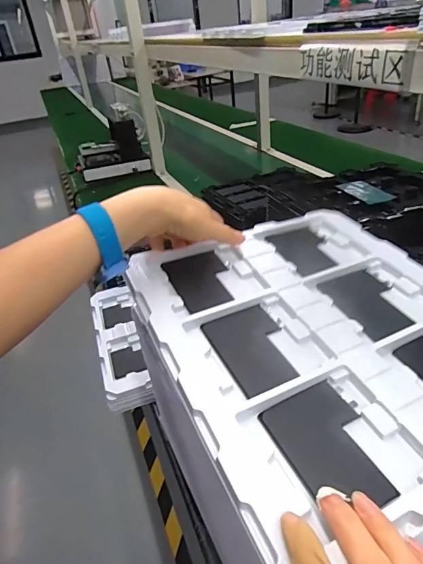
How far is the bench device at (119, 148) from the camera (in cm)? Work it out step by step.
Opposite edges: (112, 104), (125, 176)
True span ≈ 27.2 cm
Span in the image = √((125 − 112)² + (176 − 104)²) = 73 px
Focal length ≈ 400 px
Distance = focal length × true span / span in the image = 400 × 27.2 / 73 = 149.0 cm
